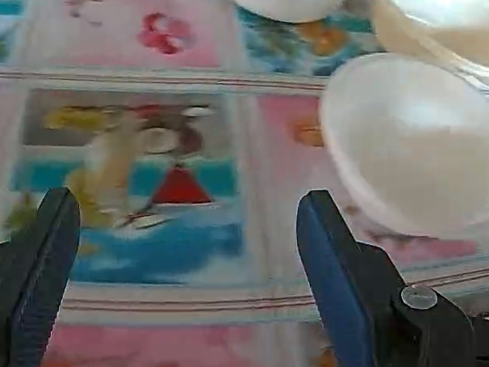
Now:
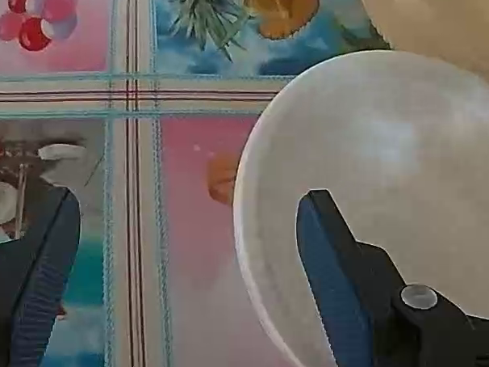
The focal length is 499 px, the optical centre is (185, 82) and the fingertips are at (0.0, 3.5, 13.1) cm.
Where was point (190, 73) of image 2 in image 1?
[273, 71]
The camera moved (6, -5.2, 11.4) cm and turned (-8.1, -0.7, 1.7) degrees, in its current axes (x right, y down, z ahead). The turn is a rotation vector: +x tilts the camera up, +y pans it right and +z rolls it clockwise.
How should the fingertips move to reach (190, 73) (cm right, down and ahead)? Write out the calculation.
Same point in image 1: (273, 71)
Lens distortion: small
Without the rotation = (273, 71) rotated by (8.1, 0.7, -1.7) degrees = (279, -3)
Shift in x = 279 - 190 = 89 px
Pixels from centre = 279 - 185 = 94 px
Depth = (focal length · move right - pixels from centre · move ahead) / shift = (499 · 6 - 94 · 11.4) / 89 = (2994 - 1071.6) / 89 = 1922.4 / 89 = 21.6 cm
Right of the camera = (x - centre x) · depth / focal length = (190 - 185) · 21.6 / 499 = 0.2 cm
Down from the camera = (y - centre y) · depth / focal length = (73 - 82) · 21.6 / 499 = -0.4 cm
From the fingertips = (right, down, depth) - fingertips = (0.2, -0.4, 21.6) - (0.0, 3.5, 13.1) = (0.2, -3.9, 8.5) cm
Between the fingers? no
